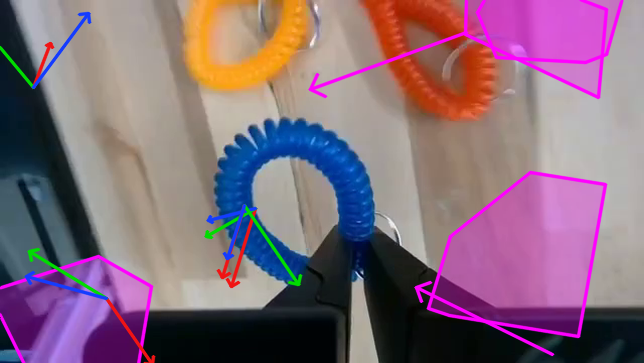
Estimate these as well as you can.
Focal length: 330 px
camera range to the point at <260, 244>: 100 millimetres
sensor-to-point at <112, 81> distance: 167 millimetres
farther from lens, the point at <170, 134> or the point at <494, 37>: the point at <170, 134>
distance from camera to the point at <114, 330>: 35 millimetres
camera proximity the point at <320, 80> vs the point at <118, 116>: the point at <320, 80>
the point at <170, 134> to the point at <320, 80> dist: 83 millimetres
